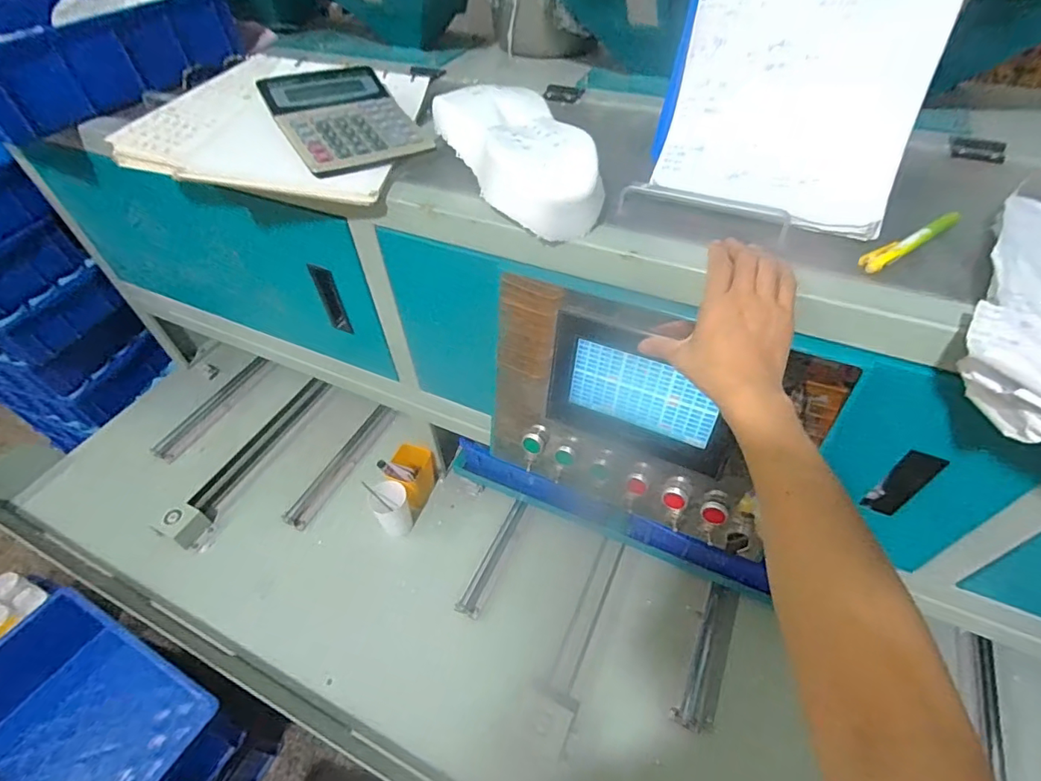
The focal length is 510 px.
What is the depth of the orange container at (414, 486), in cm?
95.1
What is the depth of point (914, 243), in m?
0.444
